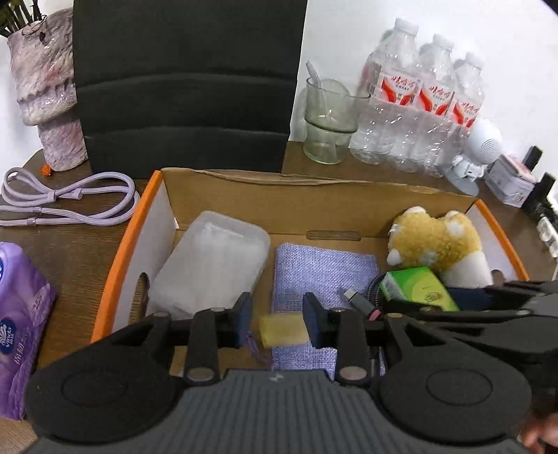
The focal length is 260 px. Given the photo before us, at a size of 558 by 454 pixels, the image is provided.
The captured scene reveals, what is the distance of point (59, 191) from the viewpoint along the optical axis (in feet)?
0.798

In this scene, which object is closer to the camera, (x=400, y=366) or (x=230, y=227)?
(x=400, y=366)

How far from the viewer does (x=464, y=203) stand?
23.2cm

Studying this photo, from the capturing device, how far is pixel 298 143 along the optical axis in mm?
373

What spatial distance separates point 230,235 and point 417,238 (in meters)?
0.162

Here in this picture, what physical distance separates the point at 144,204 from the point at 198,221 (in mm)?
46

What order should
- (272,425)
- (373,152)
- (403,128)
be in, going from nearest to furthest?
(272,425), (403,128), (373,152)

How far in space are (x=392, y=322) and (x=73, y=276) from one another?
259mm

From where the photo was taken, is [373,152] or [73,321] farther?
[373,152]

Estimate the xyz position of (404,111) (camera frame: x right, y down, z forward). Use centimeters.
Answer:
(17.3, -16.8, 29.9)

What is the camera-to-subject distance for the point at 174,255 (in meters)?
0.177

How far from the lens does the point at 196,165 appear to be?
28.9 cm

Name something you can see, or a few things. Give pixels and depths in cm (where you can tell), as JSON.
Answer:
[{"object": "glass cup", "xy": [326, 122]}, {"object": "woven cloth pouch", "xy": [324, 269], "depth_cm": 22.1}, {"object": "black paper bag", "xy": [188, 80], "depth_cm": 21.8}]

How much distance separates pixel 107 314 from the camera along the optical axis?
4.31 inches

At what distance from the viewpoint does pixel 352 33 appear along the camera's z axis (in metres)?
0.262

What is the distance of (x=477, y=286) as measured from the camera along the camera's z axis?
0.182m

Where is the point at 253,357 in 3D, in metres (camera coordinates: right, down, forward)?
(-0.018, 0.086, 0.170)

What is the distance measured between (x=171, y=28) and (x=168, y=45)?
18mm
